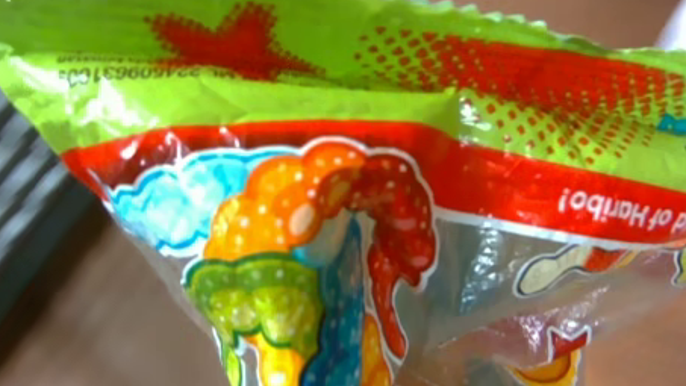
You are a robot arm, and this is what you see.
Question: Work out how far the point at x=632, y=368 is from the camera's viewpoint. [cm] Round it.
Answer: Looks like 24 cm.

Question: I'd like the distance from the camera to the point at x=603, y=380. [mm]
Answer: I'd estimate 246 mm.

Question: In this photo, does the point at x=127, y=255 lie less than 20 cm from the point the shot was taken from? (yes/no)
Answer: no

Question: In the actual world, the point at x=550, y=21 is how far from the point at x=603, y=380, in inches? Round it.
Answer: Straight line: 8 in.

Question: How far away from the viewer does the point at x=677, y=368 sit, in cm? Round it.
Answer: Estimated at 24 cm.

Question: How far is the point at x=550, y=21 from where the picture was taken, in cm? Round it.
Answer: Depth: 30 cm.

